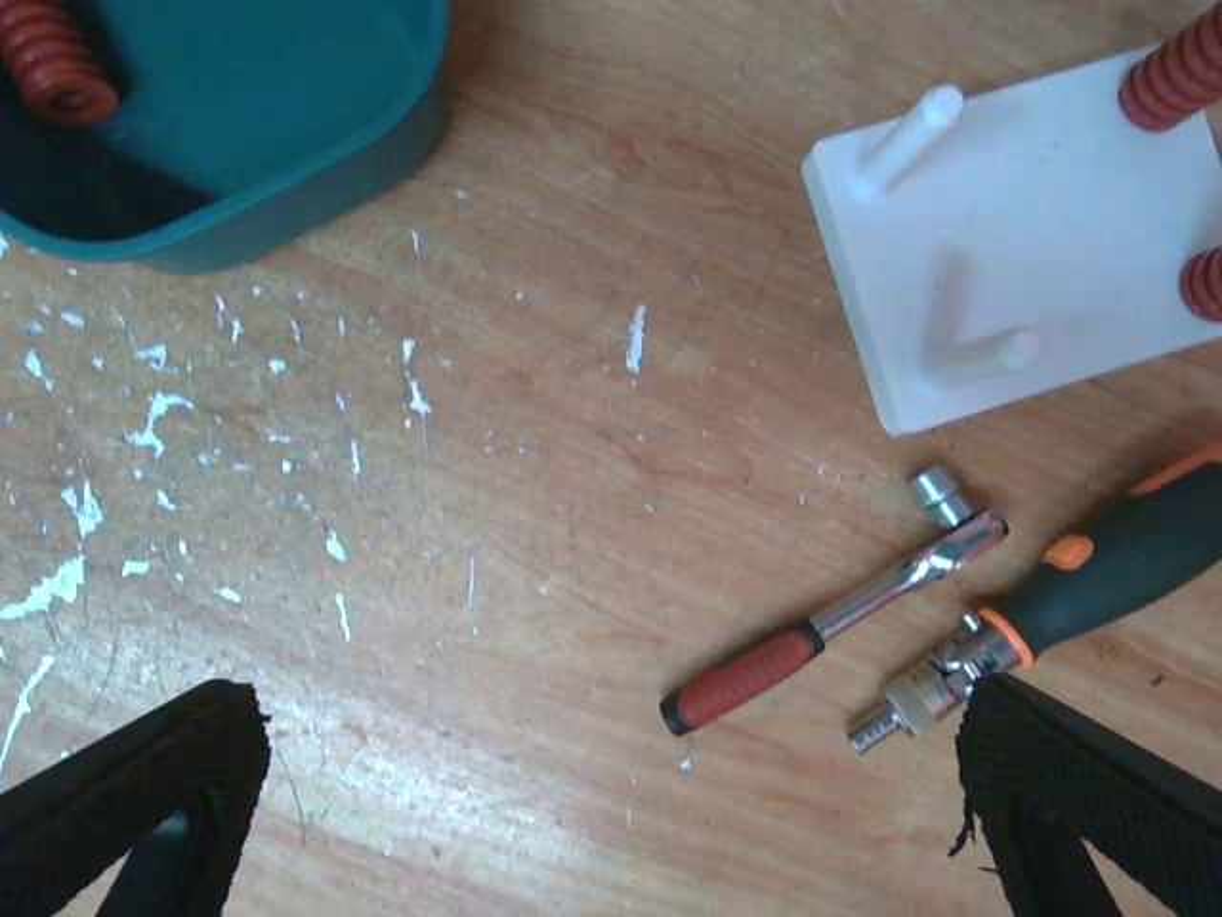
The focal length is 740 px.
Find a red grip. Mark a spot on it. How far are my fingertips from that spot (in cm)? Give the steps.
Where the fingertips would meet: pixel (611, 710), depth ≈ 9.6 cm
Red grip: pixel (739, 679), depth ≈ 27.7 cm
Forward = object depth - fingertip depth = 27.7 - 9.6 = 18.1 cm
Right of the fingertips ≈ 5.0 cm
Down from the fingertips ≈ 5.1 cm
Total distance = sqrt(forward^2 + right^2 + down^2) = sqrt(18.1^2 + 5.0^2 + 5.1^2) = 19.5 cm
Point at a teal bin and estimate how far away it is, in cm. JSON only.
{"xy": [273, 113], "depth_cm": 29.0}
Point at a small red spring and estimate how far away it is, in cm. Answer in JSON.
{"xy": [65, 90], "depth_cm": 26.9}
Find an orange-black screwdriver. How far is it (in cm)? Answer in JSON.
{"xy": [1156, 539], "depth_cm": 27.1}
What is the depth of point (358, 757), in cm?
28.7
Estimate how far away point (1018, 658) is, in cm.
27.9
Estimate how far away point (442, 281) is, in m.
0.295
